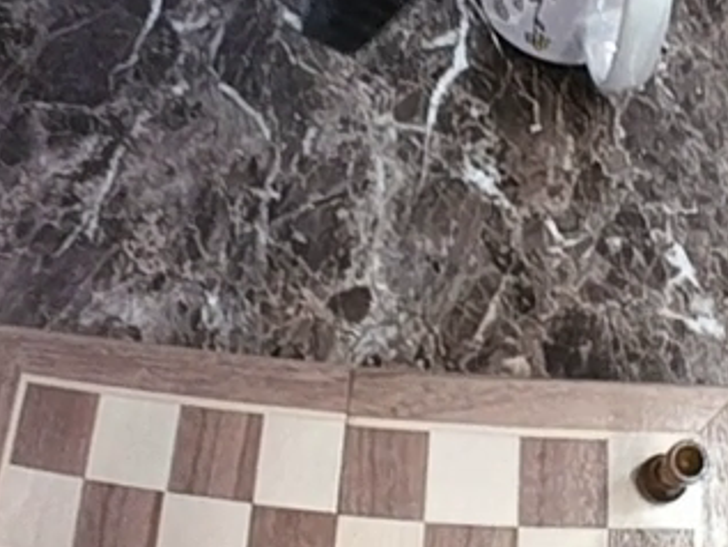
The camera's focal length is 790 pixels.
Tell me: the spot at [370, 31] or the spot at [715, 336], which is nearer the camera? The spot at [370, 31]
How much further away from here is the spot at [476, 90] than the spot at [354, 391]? 8.7cm
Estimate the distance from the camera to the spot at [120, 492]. 25.1cm
